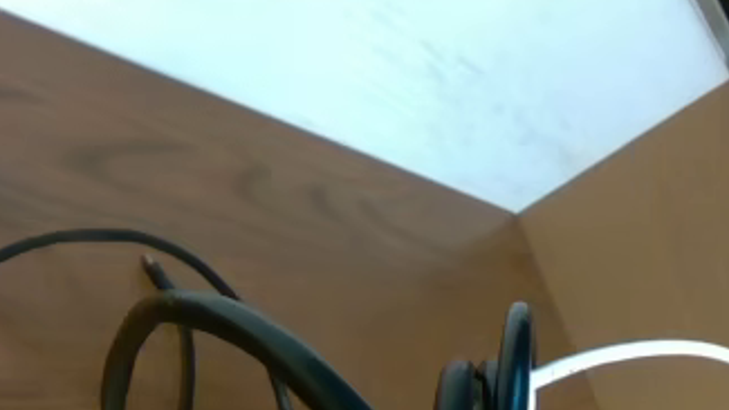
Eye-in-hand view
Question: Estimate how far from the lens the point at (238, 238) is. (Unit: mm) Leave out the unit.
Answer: 564

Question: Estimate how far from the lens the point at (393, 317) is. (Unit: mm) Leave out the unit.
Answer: 668

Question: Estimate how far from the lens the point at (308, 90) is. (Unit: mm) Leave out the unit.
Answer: 672

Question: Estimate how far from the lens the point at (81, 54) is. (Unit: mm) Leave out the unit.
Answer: 546

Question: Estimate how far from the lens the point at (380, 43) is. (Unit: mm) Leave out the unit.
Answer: 645

